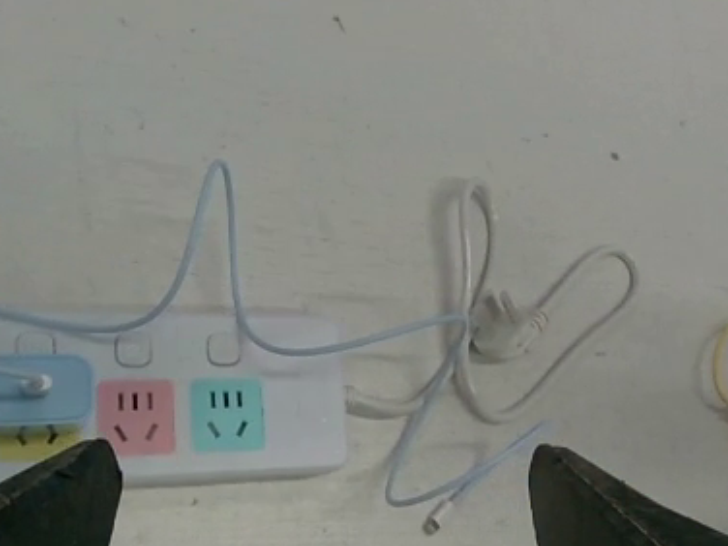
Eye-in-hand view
Operator: Which side of the gripper, from the camera's view, would an incorrect description put the blue plug on, left or right?
(A) right
(B) left
Robot: (A) right
Operator: Suppose the blue plug were carried across to the other side of the gripper. Would the gripper then be to the left of it, as the camera sees it?
(A) yes
(B) no
Robot: (A) yes
